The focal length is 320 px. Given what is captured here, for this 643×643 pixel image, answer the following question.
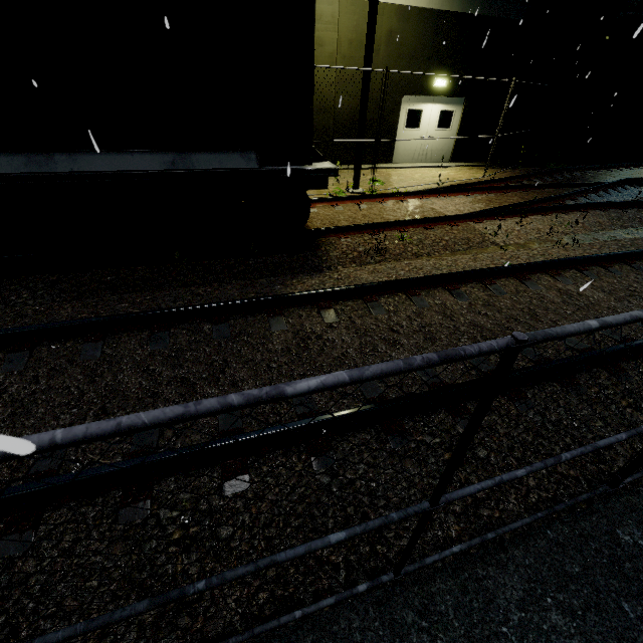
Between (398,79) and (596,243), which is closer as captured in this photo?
(596,243)

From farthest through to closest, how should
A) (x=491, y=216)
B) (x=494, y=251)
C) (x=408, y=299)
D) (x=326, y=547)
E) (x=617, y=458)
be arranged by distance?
(x=491, y=216) → (x=494, y=251) → (x=408, y=299) → (x=617, y=458) → (x=326, y=547)

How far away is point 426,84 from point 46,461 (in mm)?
15911

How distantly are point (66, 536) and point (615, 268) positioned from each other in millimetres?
8543

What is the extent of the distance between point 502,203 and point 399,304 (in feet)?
22.9

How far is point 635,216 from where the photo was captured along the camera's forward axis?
902 centimetres

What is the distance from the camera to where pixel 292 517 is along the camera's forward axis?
2396mm

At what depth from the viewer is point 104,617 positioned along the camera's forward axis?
3.88 ft

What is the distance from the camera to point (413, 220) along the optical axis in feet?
23.8

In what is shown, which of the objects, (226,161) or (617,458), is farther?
(226,161)

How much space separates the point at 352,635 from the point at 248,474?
1205 mm

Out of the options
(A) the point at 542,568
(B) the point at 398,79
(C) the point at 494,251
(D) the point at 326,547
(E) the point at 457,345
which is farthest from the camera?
(B) the point at 398,79

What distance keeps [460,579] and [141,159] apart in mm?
6015

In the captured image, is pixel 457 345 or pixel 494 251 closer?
pixel 457 345

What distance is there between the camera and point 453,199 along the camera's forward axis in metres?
9.52

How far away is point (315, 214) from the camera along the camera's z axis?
7930mm

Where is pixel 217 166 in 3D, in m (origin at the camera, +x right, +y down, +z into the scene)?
(-1.61, -2.40, 4.96)

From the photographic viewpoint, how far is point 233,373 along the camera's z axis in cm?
352

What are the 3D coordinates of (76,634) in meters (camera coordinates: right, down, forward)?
(-0.87, 1.12, 1.15)

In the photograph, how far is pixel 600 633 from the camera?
205 cm

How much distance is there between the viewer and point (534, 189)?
10.8 m

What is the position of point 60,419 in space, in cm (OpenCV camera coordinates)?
(-241, 90, 297)

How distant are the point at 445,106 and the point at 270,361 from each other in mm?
14823
